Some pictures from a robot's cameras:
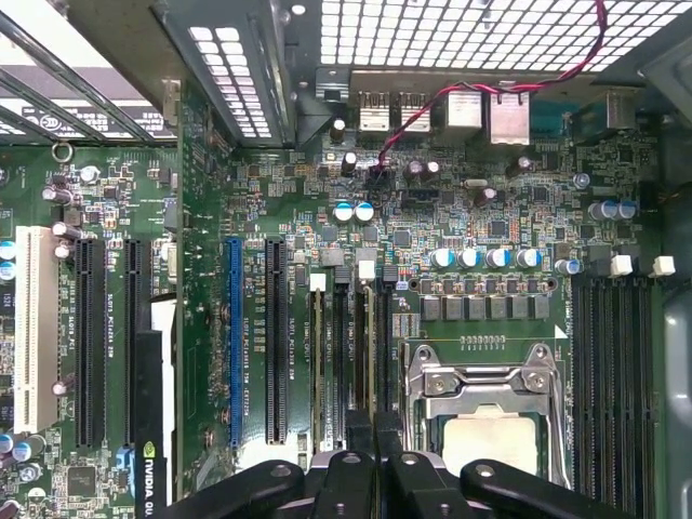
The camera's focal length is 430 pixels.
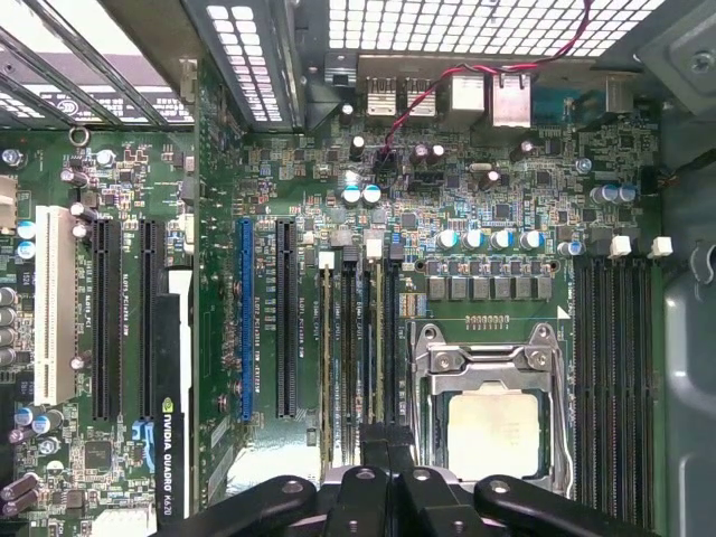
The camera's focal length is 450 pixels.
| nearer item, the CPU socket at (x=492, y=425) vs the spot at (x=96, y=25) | The spot at (x=96, y=25) |
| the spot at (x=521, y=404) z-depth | 8.1 in |
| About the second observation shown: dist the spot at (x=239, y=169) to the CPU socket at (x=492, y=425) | 6.5 in |
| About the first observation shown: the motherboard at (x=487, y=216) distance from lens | 8.0 in |
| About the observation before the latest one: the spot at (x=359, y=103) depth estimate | 7.3 in |
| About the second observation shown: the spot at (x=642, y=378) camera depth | 8.4 in |
